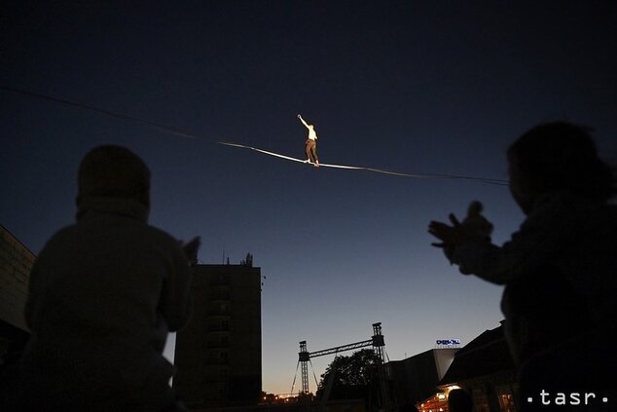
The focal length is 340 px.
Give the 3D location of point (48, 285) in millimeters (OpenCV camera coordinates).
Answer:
(-656, 201, 859)

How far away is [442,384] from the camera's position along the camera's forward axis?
23938mm

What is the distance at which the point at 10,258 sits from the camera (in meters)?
5.83

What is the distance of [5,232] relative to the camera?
5656 millimetres

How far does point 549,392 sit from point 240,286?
4347 centimetres

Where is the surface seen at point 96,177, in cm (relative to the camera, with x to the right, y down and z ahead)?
(-66, -9, 107)

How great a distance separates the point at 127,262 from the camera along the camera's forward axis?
0.91 m

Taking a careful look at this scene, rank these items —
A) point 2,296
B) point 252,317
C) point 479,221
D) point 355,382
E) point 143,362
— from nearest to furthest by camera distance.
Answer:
point 143,362, point 479,221, point 2,296, point 252,317, point 355,382

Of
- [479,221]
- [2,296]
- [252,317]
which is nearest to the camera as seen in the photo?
[479,221]

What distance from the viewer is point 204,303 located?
41.1 meters

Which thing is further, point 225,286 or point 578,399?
point 225,286

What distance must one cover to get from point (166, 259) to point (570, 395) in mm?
1122

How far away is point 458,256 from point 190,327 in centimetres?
4281

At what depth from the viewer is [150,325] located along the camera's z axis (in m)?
0.90

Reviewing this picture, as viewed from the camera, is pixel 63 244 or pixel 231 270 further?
pixel 231 270

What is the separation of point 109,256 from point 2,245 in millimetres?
6507

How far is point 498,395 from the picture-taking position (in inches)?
653

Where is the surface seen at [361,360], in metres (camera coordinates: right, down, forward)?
(8.65, 25.24, 55.62)

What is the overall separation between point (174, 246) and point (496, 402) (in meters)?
20.7

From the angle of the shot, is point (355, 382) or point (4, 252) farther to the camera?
point (355, 382)

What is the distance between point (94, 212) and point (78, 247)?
139 millimetres

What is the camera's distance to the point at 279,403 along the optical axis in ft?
87.8

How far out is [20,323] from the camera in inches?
227
